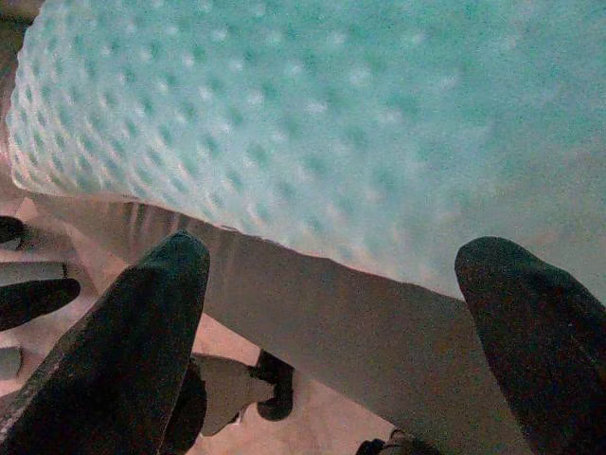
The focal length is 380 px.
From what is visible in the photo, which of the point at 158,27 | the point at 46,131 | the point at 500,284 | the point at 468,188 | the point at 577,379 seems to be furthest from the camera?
the point at 46,131

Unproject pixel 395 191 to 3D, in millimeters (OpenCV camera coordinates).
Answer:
(30, -10, 123)

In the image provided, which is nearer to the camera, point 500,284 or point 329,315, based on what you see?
point 500,284

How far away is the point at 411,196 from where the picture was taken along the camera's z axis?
0.12 m

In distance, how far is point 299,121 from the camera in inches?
5.12

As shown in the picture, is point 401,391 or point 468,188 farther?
point 401,391

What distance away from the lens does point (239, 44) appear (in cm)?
13.9

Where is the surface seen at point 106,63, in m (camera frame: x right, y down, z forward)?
(-0.087, -0.071, 0.170)

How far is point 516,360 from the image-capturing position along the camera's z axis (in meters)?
0.08

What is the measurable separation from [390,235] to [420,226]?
12 millimetres

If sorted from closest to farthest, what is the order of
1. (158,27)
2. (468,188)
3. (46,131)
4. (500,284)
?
(500,284) → (468,188) → (158,27) → (46,131)

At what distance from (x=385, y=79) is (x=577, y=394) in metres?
0.09

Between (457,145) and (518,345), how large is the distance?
5.7 cm

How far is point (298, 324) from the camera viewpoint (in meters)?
0.24

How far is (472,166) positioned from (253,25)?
0.296 ft

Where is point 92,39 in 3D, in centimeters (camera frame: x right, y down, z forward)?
(-9.7, -8.5, 17.6)

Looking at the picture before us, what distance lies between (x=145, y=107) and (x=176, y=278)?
0.11 meters

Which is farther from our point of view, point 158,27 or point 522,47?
point 158,27

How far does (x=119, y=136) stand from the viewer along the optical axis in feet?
0.57

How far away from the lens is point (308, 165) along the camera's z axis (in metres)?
0.13

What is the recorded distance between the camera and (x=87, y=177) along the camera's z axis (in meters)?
0.20

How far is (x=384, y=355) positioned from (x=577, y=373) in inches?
6.31

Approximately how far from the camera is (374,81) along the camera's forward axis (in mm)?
116
